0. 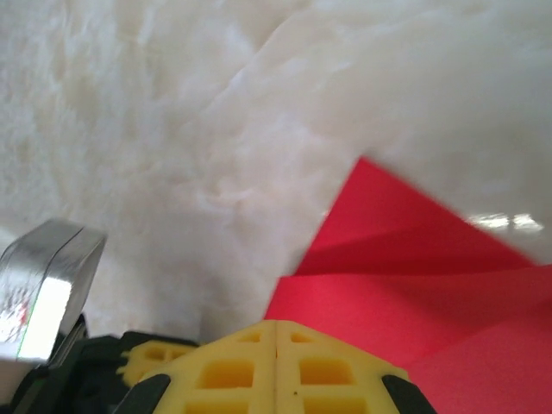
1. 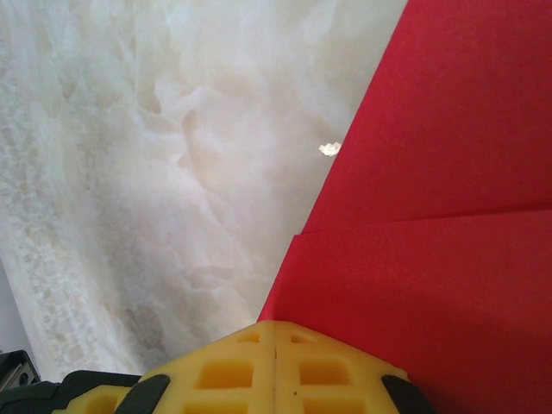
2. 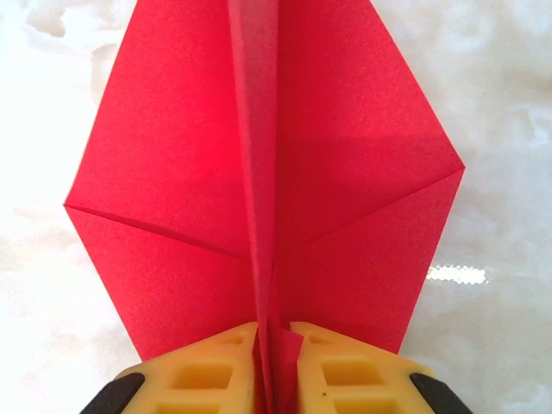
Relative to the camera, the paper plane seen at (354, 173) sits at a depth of 96mm.
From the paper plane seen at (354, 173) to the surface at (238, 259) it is 41mm.
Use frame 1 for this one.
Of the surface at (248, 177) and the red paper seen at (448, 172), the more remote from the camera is the surface at (248, 177).
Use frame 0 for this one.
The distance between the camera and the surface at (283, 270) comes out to 156mm.
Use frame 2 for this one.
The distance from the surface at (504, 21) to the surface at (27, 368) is 175mm.
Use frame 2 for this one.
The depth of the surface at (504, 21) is 100mm.
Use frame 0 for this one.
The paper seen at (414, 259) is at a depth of 119mm.
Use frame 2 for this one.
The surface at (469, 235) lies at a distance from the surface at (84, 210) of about 112mm.
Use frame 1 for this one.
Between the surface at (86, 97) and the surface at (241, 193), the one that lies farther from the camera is the surface at (86, 97).
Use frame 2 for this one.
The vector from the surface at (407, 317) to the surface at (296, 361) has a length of 40mm.
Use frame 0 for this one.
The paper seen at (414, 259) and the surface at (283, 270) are 60mm apart.
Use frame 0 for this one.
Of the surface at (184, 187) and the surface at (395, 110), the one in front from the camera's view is the surface at (395, 110).
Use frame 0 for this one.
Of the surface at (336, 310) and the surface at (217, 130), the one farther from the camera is the surface at (217, 130).
